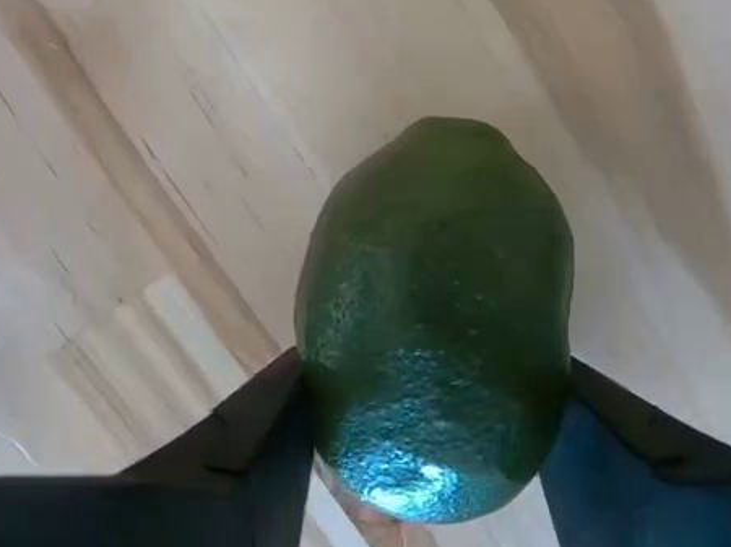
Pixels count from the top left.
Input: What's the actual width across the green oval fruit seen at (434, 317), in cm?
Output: 4.4 cm
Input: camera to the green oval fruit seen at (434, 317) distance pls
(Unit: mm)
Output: 77 mm
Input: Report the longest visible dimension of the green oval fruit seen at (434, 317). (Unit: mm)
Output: 66 mm
